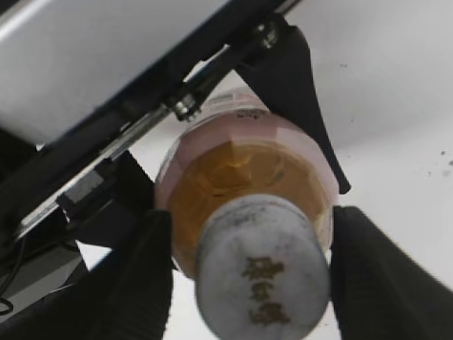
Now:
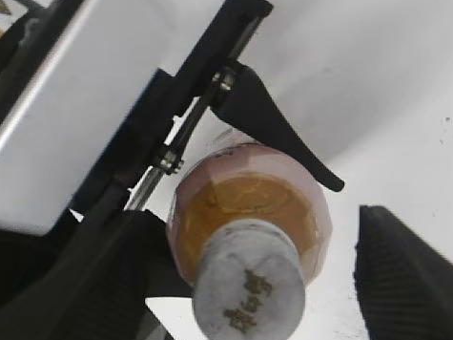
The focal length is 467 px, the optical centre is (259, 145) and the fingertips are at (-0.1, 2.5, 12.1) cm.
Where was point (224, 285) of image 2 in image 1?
[242, 268]
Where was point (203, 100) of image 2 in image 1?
[238, 50]
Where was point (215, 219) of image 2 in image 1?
[225, 184]
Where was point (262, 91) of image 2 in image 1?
[304, 61]
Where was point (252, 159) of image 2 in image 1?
[279, 130]
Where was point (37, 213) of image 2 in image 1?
[46, 116]
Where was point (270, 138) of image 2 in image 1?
[294, 113]
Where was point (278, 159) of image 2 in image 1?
[304, 139]
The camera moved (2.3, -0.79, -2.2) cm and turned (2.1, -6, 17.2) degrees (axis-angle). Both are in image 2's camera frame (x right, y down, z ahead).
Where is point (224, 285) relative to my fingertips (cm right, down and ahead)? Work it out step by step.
Same point in image 1: (242, 268)
Lens distortion: small
Without the rotation = (242, 268) rotated by (-2.1, 6, -17.2) degrees = (331, 279)
Disparity in x = 331 - 224 = 107 px
Pixels from centre = 331 - 259 = 72 px
Depth = (focal length × move right - pixels from centre × move ahead) / disparity = (467 × 2.3 - 72 × (-2.2)) / 107 = (1074.1 - (-158.4)) / 107 = 1232.5 / 107 = 11.5 cm
Right of the camera = (x - centre x) × depth / focal length = (224 - 259) × 11.5 / 467 = -0.9 cm
Down from the camera = (y - centre y) × depth / focal length = (285 - 145) × 11.5 / 467 = 3.4 cm
From the fingertips = (right, down, depth) - fingertips = (-0.9, 3.4, 11.5) - (-0.1, 2.5, 12.1) = (-0.8, 0.9, -0.6) cm
Is that point where the fingertips would close? yes
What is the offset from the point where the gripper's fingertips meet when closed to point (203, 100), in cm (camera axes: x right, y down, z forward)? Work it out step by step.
Same point in image 1: (238, 50)
Lens distortion: small
Without the rotation = (238, 50) rotated by (-2.1, 6, -17.2) degrees = (262, 71)
Disparity in x = 262 - 203 = 59 px
Pixels from centre = 262 - 259 = 3 px
Depth = (focal length × move right - pixels from centre × move ahead) / disparity = (467 × 2.3 - 3 × (-2.2)) / 59 = (1074.1 - (-6.6)) / 59 = 1080.7 / 59 = 18.3 cm
Right of the camera = (x - centre x) × depth / focal length = (203 - 259) × 18.3 / 467 = -2.2 cm
Down from the camera = (y - centre y) × depth / focal length = (100 - 145) × 18.3 / 467 = -1.8 cm
From the fingertips = (right, down, depth) - fingertips = (-2.2, -1.8, 18.3) - (-0.1, 2.5, 12.1) = (-2.1, -4.3, 6.2) cm
Is that point where the fingertips would close? no
